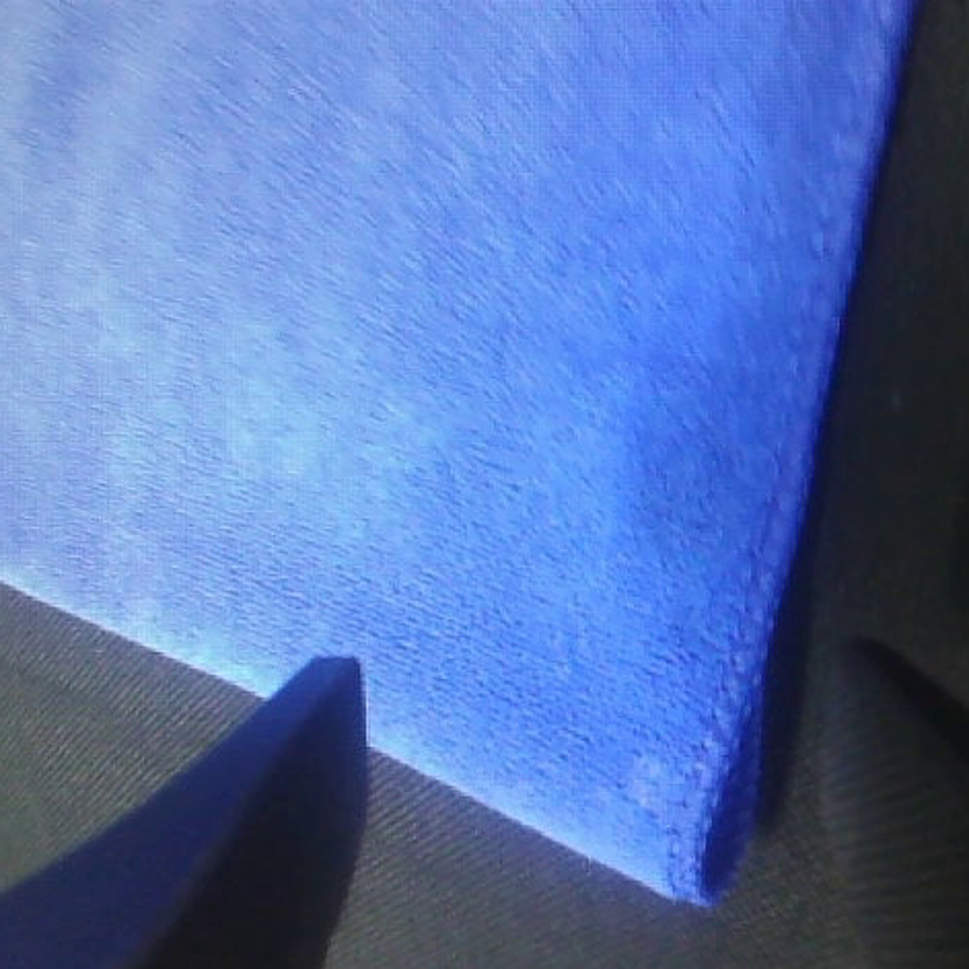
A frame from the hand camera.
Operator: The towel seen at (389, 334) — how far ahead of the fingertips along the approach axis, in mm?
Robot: 70
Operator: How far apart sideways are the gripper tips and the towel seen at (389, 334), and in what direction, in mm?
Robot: left by 32
